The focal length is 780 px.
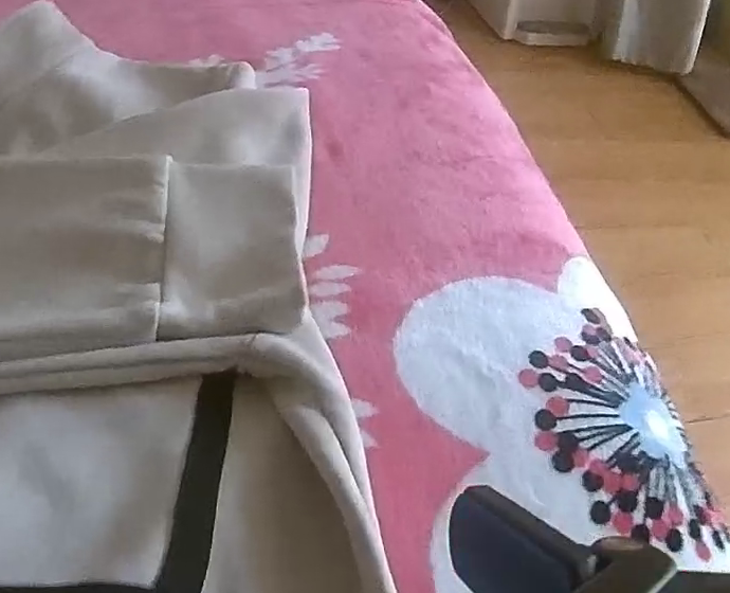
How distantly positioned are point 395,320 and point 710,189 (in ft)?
4.201

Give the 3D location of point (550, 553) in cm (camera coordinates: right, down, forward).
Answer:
(2.7, 3.4, 10.3)

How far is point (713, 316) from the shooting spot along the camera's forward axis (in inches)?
46.80

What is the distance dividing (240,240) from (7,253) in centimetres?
11.9

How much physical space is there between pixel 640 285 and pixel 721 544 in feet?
3.149

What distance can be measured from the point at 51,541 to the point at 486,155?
33.0cm

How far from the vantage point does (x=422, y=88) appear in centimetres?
51.7

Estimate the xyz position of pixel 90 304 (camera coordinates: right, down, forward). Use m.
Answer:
(-0.124, 0.003, 0.344)

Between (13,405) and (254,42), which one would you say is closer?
(13,405)

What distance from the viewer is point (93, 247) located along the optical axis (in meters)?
0.367

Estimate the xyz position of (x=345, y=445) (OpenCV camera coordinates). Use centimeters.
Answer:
(-0.6, 5.5, 29.1)

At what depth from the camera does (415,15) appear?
61.0 centimetres

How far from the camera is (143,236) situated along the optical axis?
369mm

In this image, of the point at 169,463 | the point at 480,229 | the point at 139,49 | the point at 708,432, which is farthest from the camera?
the point at 708,432

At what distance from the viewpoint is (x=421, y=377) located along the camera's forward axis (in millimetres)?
345

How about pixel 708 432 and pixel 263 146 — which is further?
pixel 708 432

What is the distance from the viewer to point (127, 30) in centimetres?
56.1

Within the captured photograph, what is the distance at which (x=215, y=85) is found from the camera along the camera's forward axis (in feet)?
1.503

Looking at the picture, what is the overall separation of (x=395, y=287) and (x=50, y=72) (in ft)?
0.863

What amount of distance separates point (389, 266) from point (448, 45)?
26.1cm

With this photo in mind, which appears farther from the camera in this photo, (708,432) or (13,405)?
(708,432)

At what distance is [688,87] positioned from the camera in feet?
5.416

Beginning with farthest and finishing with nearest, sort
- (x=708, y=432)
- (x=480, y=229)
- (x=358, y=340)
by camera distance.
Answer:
(x=708, y=432)
(x=480, y=229)
(x=358, y=340)
